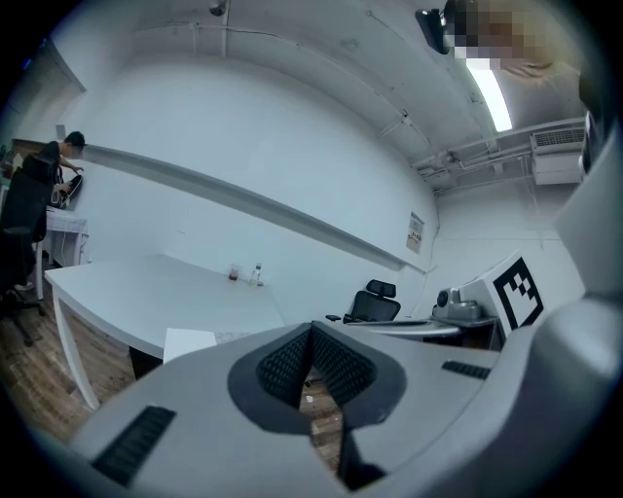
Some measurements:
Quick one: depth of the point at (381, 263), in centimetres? Roughly 189.5 cm.
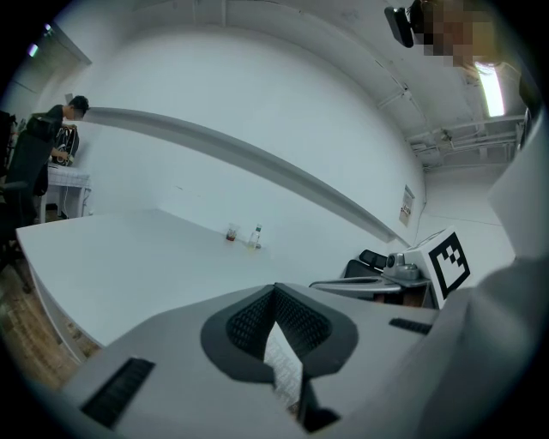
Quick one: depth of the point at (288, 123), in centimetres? Roughly 92.5 cm.
